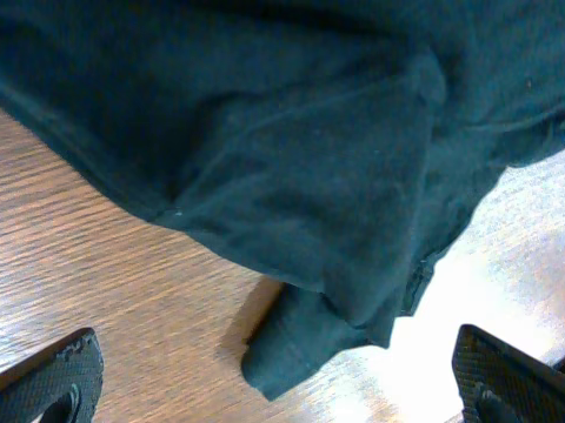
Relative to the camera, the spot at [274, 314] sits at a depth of 6 in.
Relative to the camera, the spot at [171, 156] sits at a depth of 5 in.
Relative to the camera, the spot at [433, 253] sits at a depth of 7 in.
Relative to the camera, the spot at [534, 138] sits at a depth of 7 in.
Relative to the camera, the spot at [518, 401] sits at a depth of 3 in.
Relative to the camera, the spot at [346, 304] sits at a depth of 6 in.
